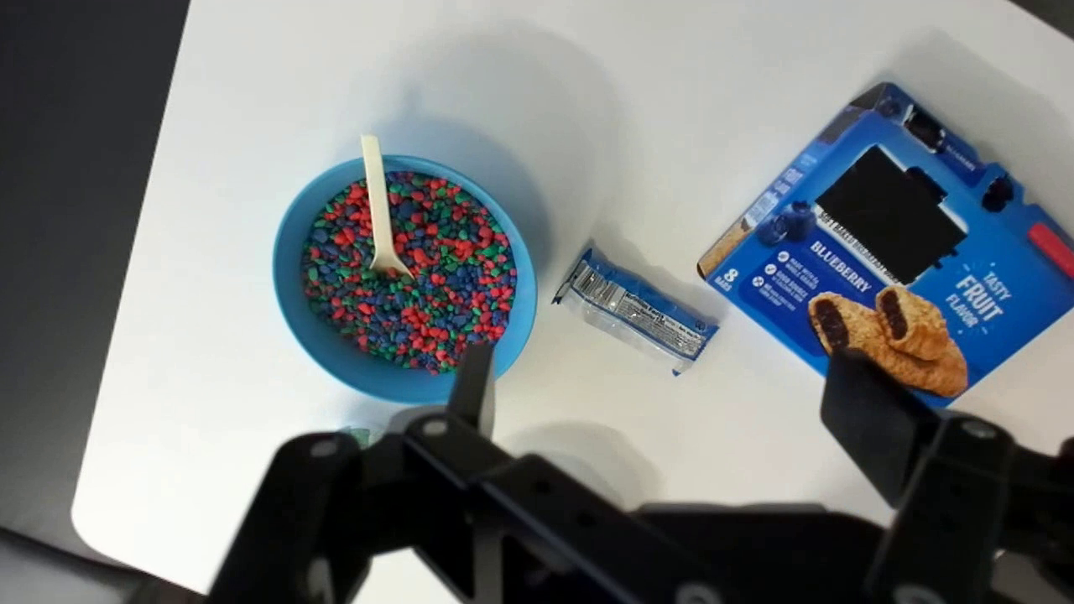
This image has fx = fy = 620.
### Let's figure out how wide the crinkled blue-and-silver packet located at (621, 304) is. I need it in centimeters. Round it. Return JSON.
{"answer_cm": 5}

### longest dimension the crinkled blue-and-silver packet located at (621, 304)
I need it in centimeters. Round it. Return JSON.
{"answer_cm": 12}

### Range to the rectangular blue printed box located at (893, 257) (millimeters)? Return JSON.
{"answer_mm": 395}

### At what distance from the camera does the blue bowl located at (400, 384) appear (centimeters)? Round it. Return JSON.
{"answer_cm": 45}

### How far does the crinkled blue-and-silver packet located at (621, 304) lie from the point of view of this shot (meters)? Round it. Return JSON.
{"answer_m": 0.44}

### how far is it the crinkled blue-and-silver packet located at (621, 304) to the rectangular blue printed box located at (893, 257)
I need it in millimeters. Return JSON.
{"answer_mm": 178}

